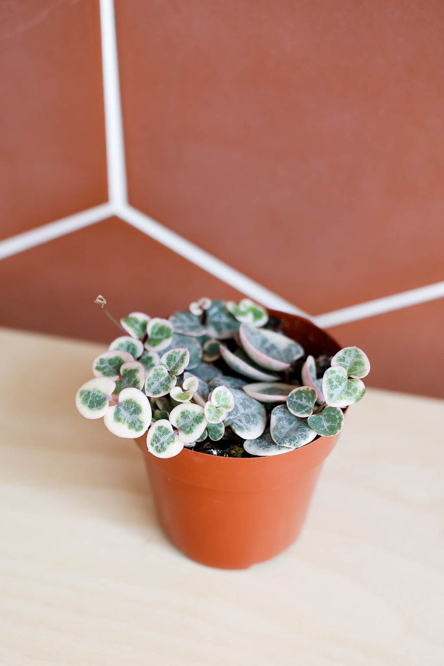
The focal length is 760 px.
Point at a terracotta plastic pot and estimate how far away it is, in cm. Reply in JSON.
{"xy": [240, 489], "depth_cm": 20.3}
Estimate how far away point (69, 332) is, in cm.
31.9
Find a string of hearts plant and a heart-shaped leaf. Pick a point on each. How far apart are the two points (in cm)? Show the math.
String of hearts plant: pixel (220, 384), depth ≈ 21.6 cm
Heart-shaped leaf: pixel (270, 348), depth ≈ 22.7 cm
Gap across the image ≈ 1.8 cm
Depth gap = 22.7 − 21.6 = 1.1 cm
Total distance = √(gap across the image² + depth gap²) = √(1.8² + 1.1²) = 2.1 cm
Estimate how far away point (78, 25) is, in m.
0.238
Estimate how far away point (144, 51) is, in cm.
24.0
